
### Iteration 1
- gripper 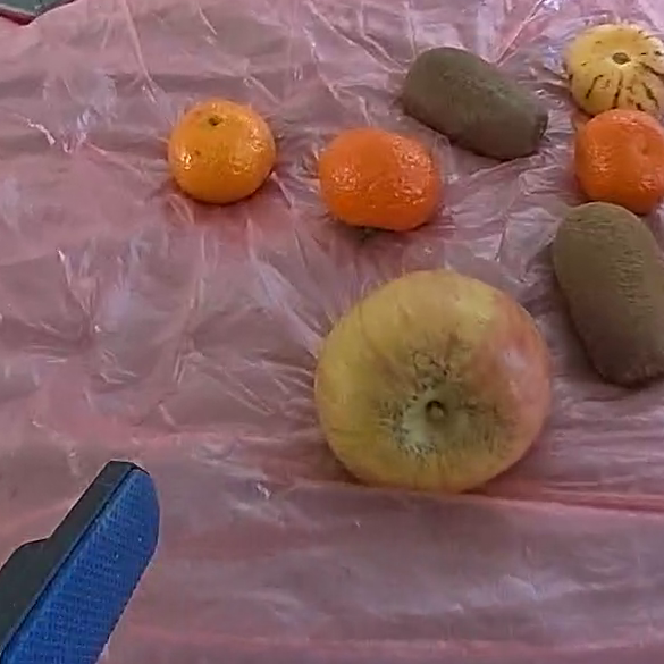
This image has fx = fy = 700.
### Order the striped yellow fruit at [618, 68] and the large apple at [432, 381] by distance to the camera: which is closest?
the large apple


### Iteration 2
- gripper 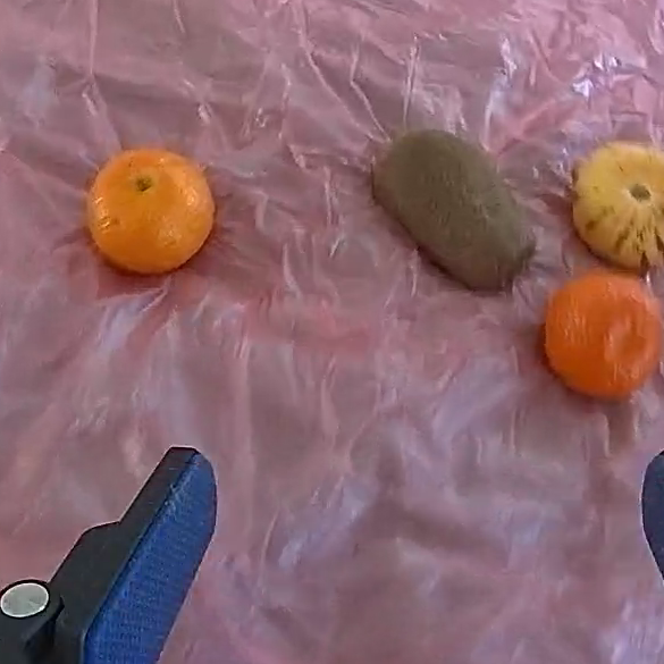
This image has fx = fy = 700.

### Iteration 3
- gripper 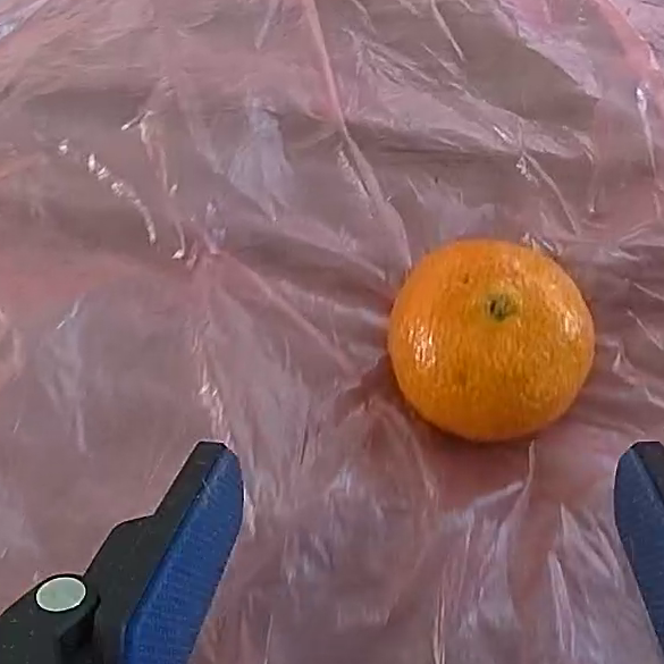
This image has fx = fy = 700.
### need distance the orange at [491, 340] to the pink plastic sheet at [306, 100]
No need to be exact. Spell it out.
nine centimetres

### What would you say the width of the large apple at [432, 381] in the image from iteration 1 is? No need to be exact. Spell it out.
seven centimetres

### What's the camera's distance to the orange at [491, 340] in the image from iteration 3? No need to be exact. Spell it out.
fourteen centimetres

